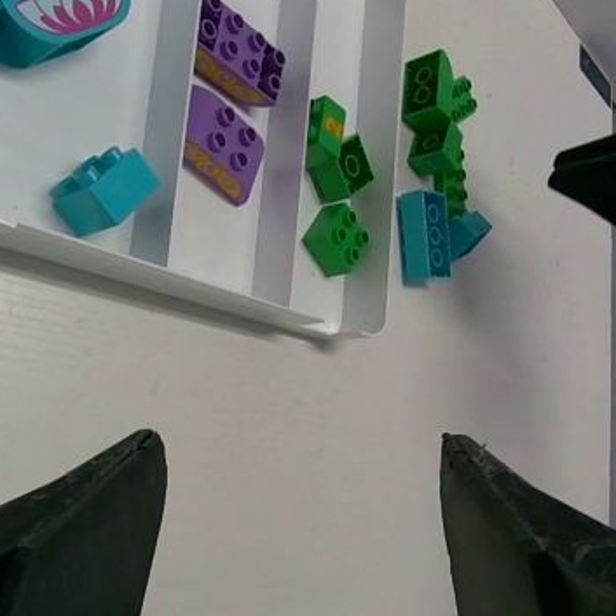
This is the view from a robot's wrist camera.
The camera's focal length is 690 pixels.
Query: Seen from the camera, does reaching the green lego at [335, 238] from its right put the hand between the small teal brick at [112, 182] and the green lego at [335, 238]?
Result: no
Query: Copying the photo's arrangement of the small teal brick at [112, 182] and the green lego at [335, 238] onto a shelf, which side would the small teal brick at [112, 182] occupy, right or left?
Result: left
